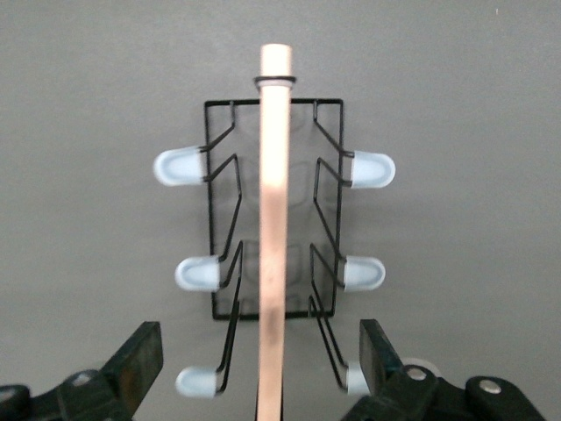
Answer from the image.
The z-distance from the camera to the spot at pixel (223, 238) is 0.342 m.
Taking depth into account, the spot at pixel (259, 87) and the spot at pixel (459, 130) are 0.256 m apart.
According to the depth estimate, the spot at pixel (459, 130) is 0.330 m from the camera.
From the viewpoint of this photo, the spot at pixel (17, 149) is 0.317 m away.
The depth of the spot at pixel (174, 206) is 0.335 m.
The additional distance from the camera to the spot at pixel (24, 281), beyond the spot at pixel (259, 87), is 0.191 m.
